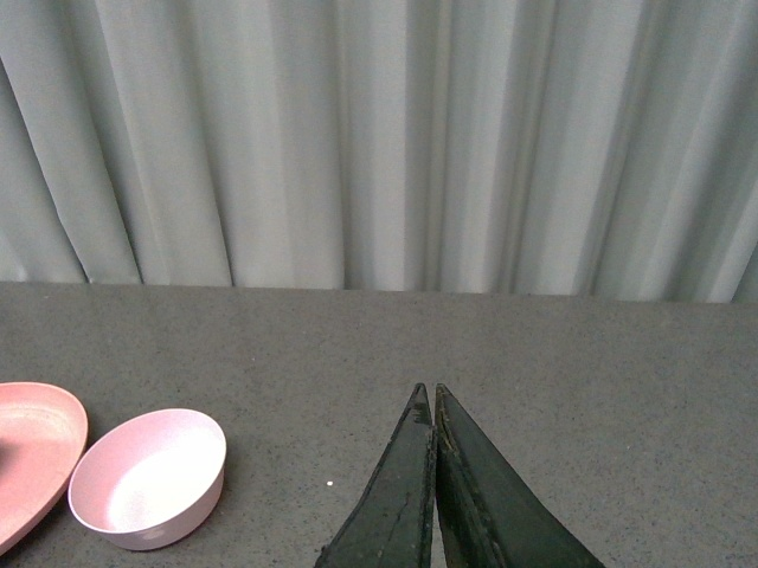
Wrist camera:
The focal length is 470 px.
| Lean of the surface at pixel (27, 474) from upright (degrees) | 90 |
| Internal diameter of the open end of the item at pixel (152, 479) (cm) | 11 |
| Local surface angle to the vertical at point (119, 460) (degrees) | 20 |
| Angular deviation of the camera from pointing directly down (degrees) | 61 |
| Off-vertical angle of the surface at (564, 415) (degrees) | 90 |
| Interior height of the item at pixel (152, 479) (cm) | 5 |
